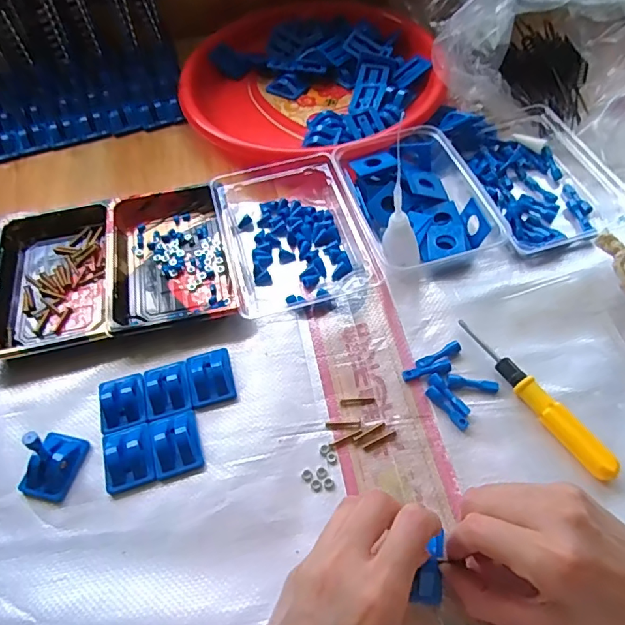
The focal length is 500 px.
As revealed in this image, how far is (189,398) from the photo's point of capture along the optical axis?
0.38 m

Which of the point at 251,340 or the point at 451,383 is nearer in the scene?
the point at 451,383

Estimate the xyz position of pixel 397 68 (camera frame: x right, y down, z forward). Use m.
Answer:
(0.103, -0.295, 0.599)

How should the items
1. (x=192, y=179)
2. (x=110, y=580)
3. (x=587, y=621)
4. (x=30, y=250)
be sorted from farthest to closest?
(x=192, y=179) → (x=30, y=250) → (x=110, y=580) → (x=587, y=621)

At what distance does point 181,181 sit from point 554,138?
38.5cm

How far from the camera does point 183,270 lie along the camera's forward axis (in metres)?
0.46

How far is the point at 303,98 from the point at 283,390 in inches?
15.03

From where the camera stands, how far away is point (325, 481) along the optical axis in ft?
1.13

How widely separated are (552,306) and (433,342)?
10.5 cm

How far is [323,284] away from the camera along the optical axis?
441 millimetres

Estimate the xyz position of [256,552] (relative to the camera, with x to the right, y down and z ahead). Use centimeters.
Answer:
(-3.6, 15.5, 32.0)

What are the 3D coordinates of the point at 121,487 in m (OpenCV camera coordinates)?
(-0.133, 0.121, 0.345)

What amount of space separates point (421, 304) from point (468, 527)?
0.20 meters

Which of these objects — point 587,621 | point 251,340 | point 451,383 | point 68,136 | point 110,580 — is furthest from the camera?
point 68,136

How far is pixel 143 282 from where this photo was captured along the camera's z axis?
1.488 ft

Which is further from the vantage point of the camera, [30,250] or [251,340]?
[30,250]

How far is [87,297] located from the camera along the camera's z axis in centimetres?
45.3

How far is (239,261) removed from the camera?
0.46 metres

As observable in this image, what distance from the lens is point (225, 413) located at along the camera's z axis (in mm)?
379

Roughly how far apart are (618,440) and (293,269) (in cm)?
28.5

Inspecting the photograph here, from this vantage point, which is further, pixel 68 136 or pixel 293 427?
pixel 68 136

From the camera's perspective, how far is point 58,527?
0.34m

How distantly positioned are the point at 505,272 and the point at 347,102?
28.4 centimetres
